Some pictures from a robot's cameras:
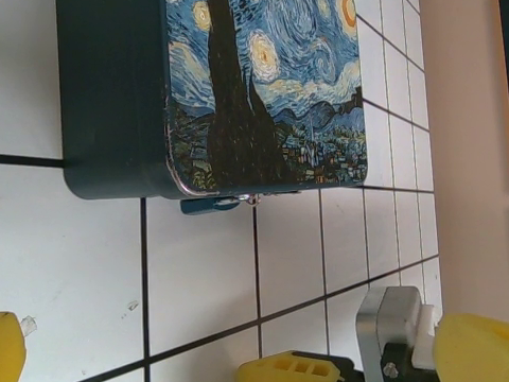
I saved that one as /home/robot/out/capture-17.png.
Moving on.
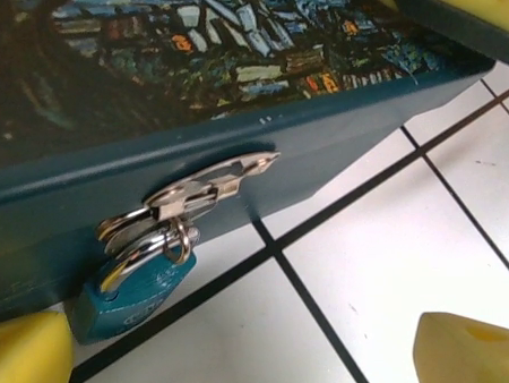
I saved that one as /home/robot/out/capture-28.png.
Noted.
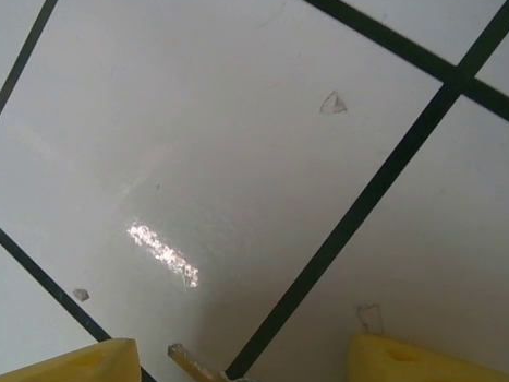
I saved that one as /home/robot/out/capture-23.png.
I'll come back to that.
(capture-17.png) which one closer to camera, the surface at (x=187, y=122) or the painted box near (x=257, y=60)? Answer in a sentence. Weighing the surface at (x=187, y=122) against the painted box near (x=257, y=60) for camera distance, the nearer is the surface at (x=187, y=122).
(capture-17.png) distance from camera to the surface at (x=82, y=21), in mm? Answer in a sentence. The surface at (x=82, y=21) is at a depth of 172 millimetres.
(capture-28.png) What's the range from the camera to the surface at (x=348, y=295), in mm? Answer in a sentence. The camera's distance to the surface at (x=348, y=295) comes out to 148 millimetres.
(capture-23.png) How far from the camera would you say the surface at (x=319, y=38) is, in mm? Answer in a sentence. The range from the camera to the surface at (x=319, y=38) is 95 millimetres.
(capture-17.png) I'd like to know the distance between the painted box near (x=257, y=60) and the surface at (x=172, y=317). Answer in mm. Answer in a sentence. The 3D distance between the painted box near (x=257, y=60) and the surface at (x=172, y=317) comes to 144 millimetres.
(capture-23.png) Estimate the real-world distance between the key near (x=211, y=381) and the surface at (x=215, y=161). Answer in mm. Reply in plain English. Straight-line distance, the key near (x=211, y=381) to the surface at (x=215, y=161): 53 millimetres.
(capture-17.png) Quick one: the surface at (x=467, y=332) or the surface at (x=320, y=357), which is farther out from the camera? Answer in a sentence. Of the surface at (x=320, y=357) and the surface at (x=467, y=332), the more distant from the viewpoint is the surface at (x=320, y=357).
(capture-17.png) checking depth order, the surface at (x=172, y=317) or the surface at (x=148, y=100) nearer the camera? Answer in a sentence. Depth-wise, of the surface at (x=172, y=317) and the surface at (x=148, y=100), the nearer is the surface at (x=148, y=100).
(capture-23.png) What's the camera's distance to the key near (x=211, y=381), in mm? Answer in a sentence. The key near (x=211, y=381) appears at a camera distance of 103 millimetres.
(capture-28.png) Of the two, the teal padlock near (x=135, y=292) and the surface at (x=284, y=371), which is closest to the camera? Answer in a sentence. Out of the teal padlock near (x=135, y=292) and the surface at (x=284, y=371), closest to the camera is the teal padlock near (x=135, y=292).
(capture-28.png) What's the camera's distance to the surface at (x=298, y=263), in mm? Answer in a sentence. The camera is separated from the surface at (x=298, y=263) by 144 millimetres.
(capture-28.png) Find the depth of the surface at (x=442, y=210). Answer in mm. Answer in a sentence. The surface at (x=442, y=210) sits 192 millimetres from the camera.
